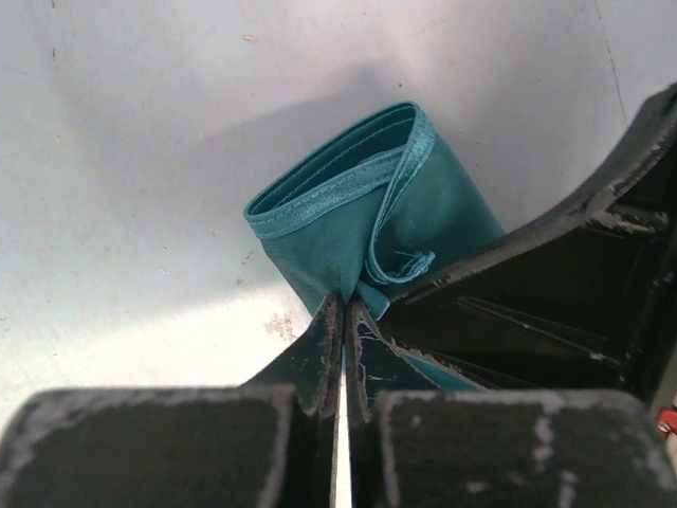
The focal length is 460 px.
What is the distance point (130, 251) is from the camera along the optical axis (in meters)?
0.16

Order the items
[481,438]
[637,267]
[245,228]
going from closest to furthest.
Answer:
1. [481,438]
2. [637,267]
3. [245,228]

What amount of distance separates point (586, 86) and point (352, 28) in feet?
0.32

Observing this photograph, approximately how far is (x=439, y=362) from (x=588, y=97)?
0.12m

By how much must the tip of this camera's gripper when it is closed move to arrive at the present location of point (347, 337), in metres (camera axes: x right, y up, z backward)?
(-0.001, -0.002, 0.039)

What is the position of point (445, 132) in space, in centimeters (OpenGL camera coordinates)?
(4.1, 4.6, -17.1)

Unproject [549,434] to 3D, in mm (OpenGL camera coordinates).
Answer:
(15, -13, -32)

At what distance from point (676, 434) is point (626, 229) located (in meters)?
0.05

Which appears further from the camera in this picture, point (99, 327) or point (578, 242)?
point (99, 327)

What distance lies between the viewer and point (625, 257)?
120 mm

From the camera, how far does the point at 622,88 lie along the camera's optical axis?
0.18m

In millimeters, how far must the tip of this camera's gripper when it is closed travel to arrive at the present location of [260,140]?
65

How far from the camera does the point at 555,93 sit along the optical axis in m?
0.18

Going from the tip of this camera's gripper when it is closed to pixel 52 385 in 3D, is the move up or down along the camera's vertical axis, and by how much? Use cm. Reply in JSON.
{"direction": "down", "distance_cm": 2.7}

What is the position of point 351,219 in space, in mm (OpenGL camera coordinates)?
(4, 11, -142)

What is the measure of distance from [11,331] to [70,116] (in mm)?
74

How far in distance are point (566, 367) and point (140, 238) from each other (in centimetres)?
14.1

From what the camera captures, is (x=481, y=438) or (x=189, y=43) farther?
(x=189, y=43)

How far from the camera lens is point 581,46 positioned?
17.5 cm

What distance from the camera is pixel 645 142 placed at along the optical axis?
11.2cm

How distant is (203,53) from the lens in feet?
0.48

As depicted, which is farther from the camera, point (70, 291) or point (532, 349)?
point (70, 291)

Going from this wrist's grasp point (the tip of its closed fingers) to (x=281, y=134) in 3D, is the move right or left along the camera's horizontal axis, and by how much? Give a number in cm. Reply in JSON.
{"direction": "left", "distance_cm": 2.2}

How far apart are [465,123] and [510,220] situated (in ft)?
0.14

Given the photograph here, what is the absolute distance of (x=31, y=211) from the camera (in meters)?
0.15

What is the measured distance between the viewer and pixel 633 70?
0.18 metres

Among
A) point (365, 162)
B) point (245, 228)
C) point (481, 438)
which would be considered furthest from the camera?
point (245, 228)
